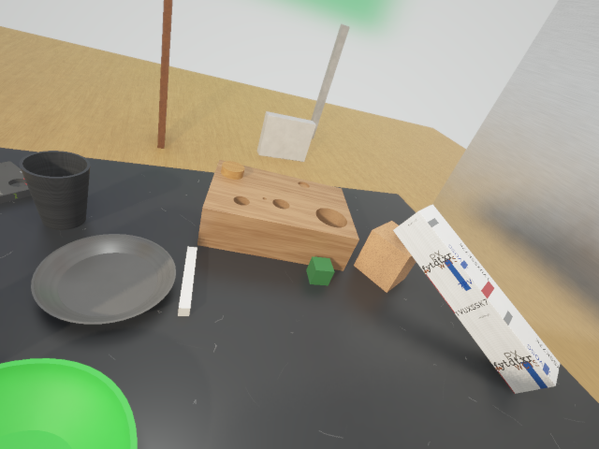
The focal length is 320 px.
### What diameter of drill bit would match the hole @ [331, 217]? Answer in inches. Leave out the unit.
2.0

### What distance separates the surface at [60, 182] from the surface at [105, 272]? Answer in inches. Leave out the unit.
4.3

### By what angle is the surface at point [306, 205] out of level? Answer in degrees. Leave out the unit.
0

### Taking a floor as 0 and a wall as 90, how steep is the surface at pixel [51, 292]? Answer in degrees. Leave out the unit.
34

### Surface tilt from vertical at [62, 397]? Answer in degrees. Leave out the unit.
48

